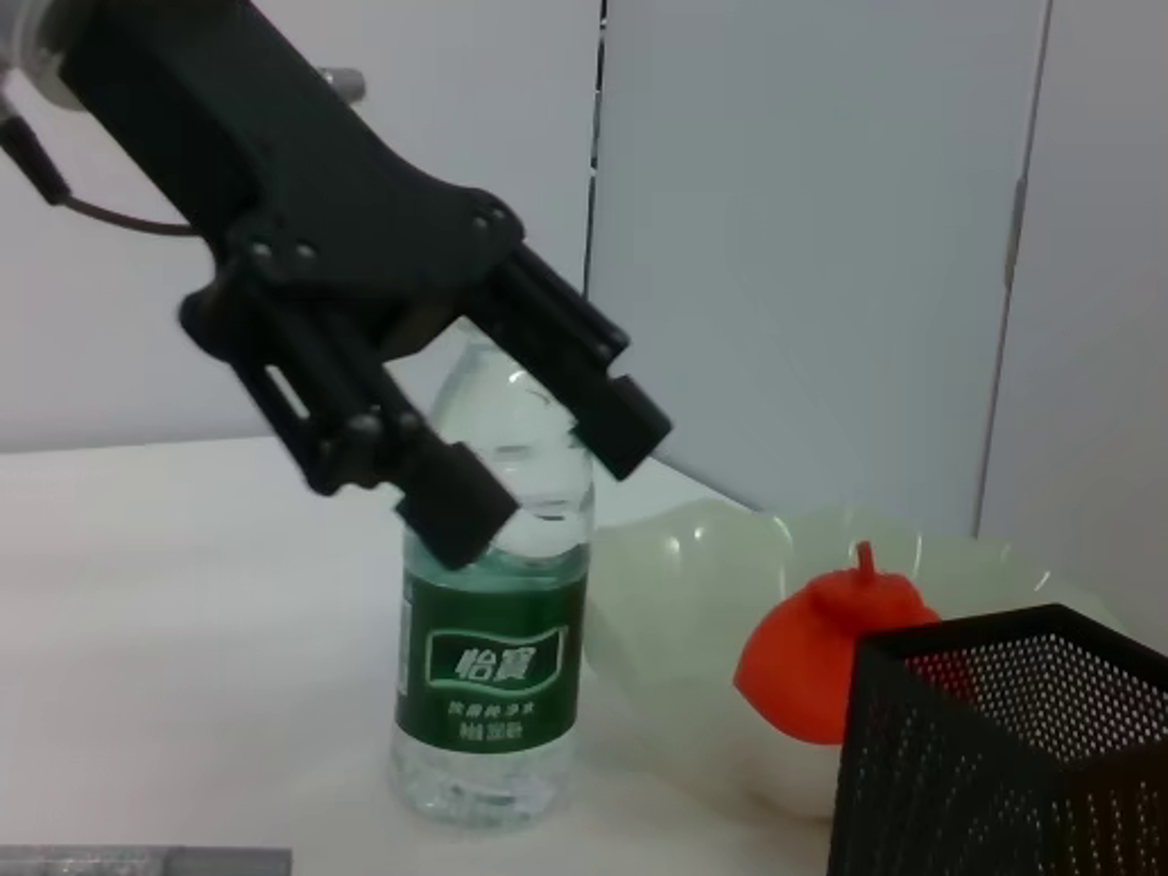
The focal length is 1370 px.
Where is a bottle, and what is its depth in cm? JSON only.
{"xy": [494, 623], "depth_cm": 42.3}
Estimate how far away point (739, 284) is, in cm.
80.7
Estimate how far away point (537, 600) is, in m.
0.427
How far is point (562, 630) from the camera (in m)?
0.436
